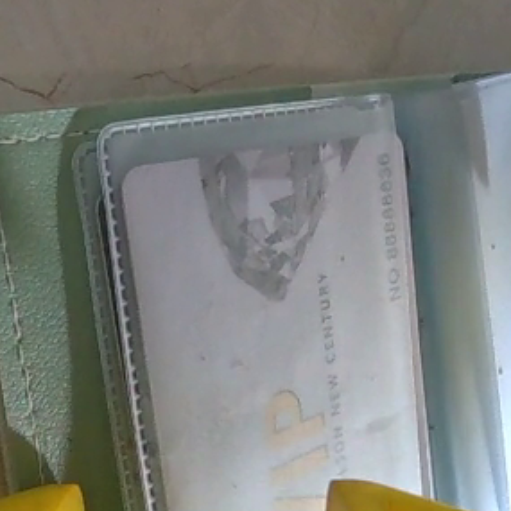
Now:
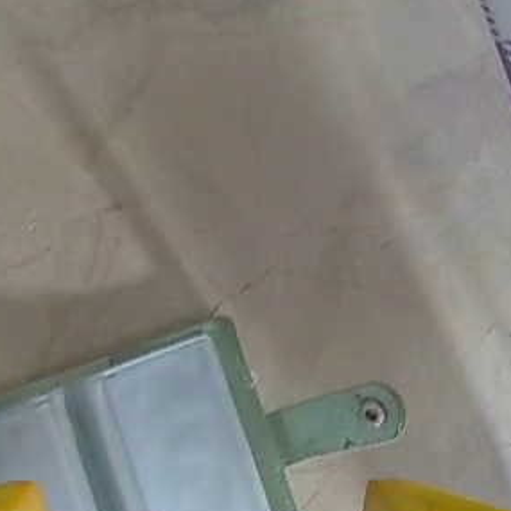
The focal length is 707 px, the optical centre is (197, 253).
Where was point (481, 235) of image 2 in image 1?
out of view
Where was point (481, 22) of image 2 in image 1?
out of view
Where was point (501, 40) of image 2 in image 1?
out of view
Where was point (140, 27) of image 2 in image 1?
out of view
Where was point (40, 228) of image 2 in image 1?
out of view
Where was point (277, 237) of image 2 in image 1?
out of view
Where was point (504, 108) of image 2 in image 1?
out of view
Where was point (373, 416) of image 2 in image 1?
out of view
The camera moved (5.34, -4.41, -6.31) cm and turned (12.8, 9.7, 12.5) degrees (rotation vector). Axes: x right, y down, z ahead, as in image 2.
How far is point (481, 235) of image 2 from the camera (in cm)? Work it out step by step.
In image 1: out of view, so can't triangulate
Depth ≈ 46.8 cm
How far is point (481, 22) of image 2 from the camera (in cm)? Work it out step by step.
In image 1: out of view, so can't triangulate
Depth ≈ 61.0 cm
